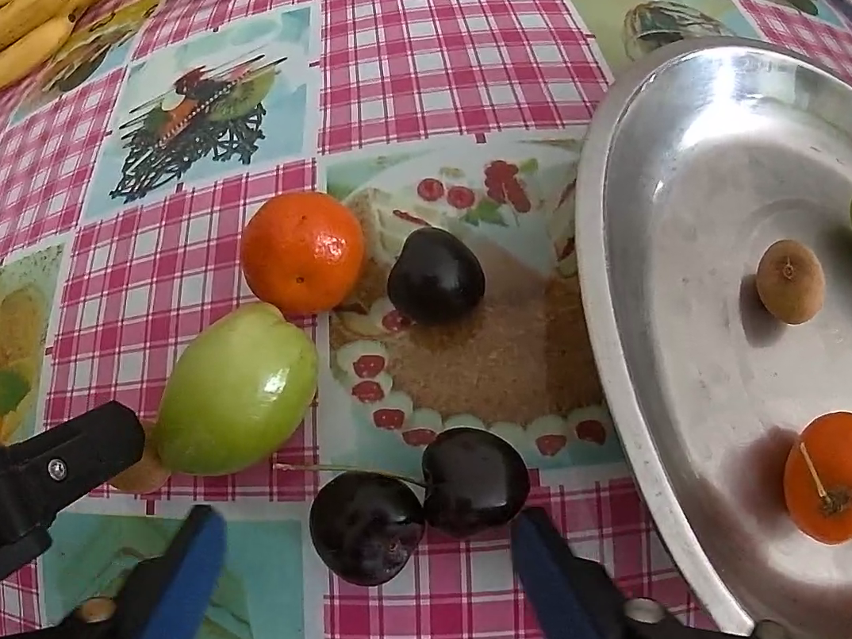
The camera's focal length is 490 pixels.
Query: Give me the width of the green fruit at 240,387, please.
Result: About 1.4 inches.
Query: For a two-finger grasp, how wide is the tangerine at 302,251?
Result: About 1.4 inches.
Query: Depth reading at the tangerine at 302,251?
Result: About 5.0 inches.
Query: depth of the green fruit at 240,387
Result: About 4.7 inches.
